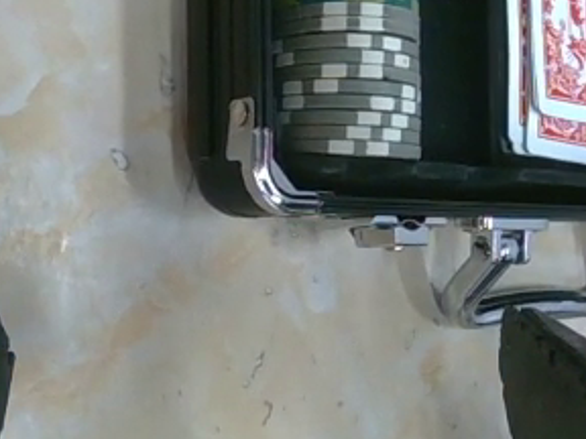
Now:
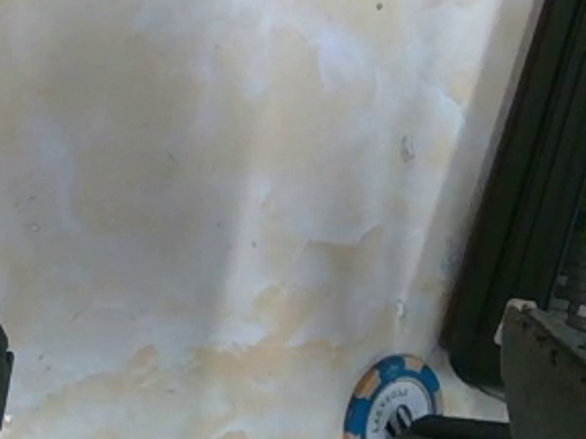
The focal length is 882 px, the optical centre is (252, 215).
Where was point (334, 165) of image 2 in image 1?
out of view
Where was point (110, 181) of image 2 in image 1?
out of view
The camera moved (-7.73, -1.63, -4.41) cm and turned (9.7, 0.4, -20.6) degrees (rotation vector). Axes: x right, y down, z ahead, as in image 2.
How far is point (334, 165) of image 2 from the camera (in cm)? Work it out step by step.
In image 1: out of view, so can't triangulate
Depth ≈ 24.1 cm
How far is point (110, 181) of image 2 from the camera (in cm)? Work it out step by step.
In image 1: out of view, so can't triangulate
Depth ≈ 20.0 cm
